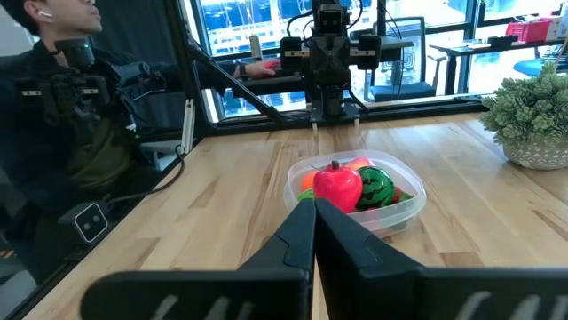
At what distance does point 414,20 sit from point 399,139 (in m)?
2.774

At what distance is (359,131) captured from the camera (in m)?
0.702

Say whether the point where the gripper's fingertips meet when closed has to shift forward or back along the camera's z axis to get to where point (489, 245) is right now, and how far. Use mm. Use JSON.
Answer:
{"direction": "forward", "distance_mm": 209}

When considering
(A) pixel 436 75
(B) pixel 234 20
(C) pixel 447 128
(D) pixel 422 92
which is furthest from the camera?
(B) pixel 234 20

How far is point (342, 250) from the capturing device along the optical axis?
0.222 feet

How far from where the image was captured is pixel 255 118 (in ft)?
2.719

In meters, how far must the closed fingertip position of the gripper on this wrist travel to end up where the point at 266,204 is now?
0.348

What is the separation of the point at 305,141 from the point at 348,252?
61.4 cm

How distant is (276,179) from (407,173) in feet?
0.745

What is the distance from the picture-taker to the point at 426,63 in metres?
3.009

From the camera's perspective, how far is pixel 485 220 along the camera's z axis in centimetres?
35.6

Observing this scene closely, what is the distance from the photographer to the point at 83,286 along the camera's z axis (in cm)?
33.3

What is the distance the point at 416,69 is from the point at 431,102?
2499 millimetres

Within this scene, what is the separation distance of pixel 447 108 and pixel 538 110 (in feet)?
1.136

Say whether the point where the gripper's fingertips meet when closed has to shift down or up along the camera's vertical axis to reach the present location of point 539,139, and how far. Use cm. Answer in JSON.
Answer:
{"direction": "up", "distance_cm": 5.1}

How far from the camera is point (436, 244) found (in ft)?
1.085

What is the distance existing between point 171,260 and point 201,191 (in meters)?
0.173

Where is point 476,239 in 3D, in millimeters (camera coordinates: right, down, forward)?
(214, 89, 329)

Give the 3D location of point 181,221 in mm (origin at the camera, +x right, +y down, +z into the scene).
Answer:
(-163, 89, 433)

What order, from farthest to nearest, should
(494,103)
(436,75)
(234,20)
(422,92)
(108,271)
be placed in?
(234,20) > (436,75) > (422,92) > (494,103) > (108,271)

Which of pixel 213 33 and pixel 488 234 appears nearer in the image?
pixel 488 234

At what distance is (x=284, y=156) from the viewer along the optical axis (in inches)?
24.13

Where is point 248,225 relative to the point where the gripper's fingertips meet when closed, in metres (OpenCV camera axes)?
(-0.068, 0.070, 0.296)

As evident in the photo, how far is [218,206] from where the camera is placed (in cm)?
46.0

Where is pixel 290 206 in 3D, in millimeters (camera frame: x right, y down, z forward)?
(1, 59, 382)

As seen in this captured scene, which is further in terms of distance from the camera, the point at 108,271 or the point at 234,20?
the point at 234,20
